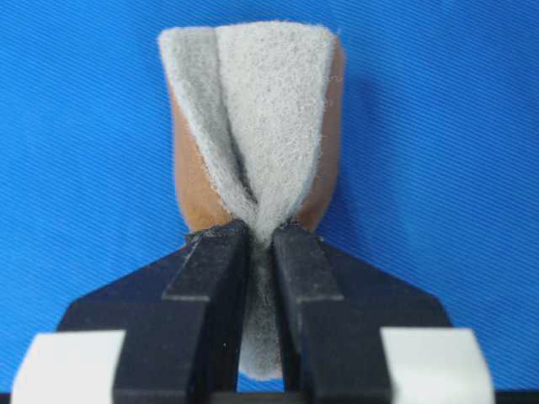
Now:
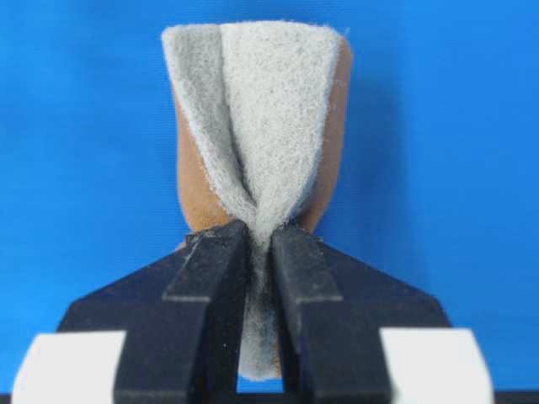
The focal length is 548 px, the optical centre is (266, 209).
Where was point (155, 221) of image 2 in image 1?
out of view
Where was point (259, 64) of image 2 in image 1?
moved
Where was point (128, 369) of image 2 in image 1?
on the gripper
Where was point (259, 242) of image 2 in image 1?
moved
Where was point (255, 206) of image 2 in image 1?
moved
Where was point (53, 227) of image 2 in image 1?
out of view
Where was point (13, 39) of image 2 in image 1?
out of view
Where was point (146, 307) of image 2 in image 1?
on the gripper
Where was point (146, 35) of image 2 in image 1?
out of view
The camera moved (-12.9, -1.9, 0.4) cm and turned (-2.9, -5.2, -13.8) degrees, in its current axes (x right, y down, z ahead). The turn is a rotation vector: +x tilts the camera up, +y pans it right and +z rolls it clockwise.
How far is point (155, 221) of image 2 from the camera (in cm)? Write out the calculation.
In image 1: out of view, so can't triangulate
Depth ≈ 18.7 cm
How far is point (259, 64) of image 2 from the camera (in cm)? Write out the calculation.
In image 1: it moved, so can't triangulate
Depth ≈ 15.5 cm
